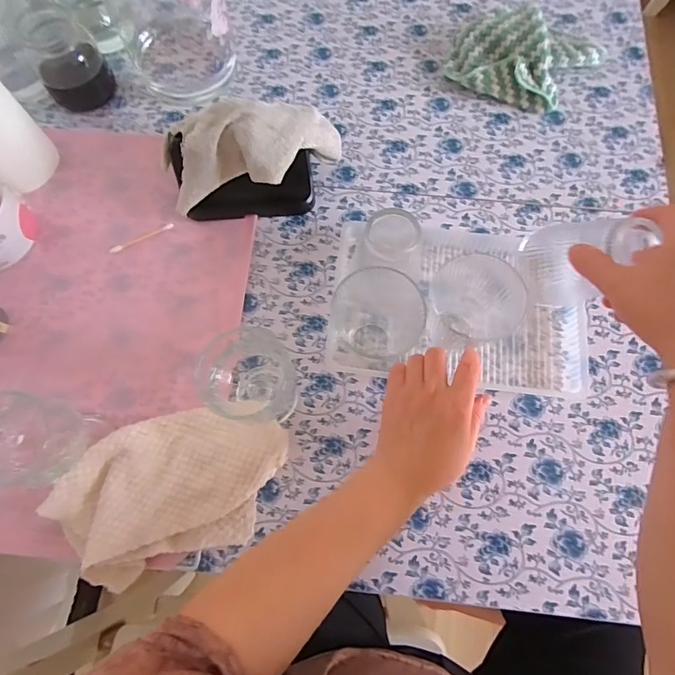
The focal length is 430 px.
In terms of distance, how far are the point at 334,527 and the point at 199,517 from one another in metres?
0.128

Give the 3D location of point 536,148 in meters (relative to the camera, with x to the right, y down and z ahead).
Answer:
(0.232, -0.221, 0.499)

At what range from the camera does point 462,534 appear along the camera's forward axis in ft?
1.226

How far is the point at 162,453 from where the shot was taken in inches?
14.83

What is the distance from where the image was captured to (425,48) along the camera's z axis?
54.7 cm

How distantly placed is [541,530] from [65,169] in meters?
0.624

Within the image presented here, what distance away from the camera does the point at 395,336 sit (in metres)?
0.422

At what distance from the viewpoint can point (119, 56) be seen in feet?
1.807

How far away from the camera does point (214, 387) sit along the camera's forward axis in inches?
13.32

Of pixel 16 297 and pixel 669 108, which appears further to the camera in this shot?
pixel 669 108

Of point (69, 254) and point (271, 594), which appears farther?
point (69, 254)

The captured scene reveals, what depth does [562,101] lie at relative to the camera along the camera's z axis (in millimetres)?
521

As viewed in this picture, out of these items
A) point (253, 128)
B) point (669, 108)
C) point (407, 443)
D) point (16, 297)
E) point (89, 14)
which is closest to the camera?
point (407, 443)

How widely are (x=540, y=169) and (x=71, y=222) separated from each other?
0.524m

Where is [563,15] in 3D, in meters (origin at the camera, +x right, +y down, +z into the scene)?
(0.296, -0.421, 0.560)

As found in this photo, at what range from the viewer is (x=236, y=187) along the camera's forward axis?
0.439 metres

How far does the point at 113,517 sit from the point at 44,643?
274 mm

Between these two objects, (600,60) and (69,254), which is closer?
(69,254)

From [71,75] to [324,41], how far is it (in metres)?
0.306

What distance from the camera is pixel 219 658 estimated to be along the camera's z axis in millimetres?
241

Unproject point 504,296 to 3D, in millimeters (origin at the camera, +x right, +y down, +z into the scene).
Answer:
(169, -41, 433)

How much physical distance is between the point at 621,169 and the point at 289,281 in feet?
1.302

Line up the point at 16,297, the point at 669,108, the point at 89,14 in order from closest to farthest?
the point at 16,297 < the point at 89,14 < the point at 669,108
